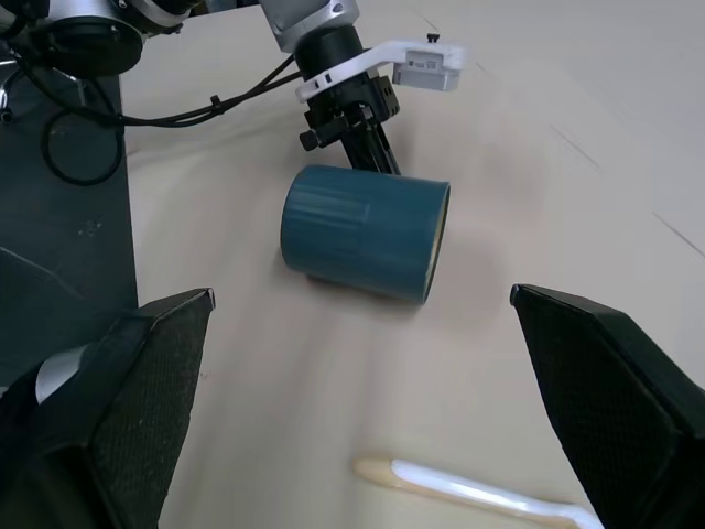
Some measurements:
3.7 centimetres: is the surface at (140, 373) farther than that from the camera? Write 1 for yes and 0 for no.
1
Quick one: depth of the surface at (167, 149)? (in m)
0.423 metres.
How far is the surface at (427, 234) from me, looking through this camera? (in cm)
24.0 centimetres.
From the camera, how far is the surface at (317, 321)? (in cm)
28.7 centimetres.
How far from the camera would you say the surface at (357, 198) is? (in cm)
25.6 centimetres.
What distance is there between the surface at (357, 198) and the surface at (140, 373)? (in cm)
20.1 centimetres.
